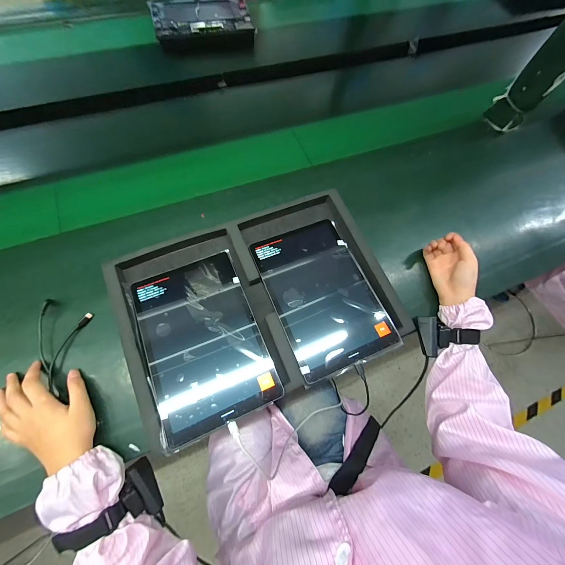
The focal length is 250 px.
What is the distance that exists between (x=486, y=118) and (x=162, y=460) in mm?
1458

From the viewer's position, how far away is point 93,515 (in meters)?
0.305

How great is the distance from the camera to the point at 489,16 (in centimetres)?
96.7

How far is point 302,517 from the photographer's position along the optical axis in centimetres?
29.2

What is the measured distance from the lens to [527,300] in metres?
1.270

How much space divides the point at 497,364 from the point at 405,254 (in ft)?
3.944

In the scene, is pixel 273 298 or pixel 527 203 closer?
pixel 273 298

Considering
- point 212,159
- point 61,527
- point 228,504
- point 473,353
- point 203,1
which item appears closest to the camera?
point 61,527

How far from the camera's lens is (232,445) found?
0.510 m

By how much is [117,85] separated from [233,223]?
1.097 m

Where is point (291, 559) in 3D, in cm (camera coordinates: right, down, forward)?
(0.9, 27.6, 25.2)

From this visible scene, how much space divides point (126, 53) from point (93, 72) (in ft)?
0.477

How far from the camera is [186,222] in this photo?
1.602ft

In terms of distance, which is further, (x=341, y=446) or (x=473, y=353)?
(x=341, y=446)

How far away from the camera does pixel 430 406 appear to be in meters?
0.425

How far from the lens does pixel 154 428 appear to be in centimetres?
33.8

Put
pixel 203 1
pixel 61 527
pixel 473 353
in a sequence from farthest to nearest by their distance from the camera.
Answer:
1. pixel 203 1
2. pixel 473 353
3. pixel 61 527

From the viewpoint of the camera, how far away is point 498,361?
4.103 feet

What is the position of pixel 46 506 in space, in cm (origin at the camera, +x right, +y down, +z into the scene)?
(-27.5, 26.1, 29.4)

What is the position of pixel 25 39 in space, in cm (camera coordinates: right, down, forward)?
(-80.5, -76.2, 79.0)

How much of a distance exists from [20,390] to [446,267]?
70.2 cm

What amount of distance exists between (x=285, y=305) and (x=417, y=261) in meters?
0.290
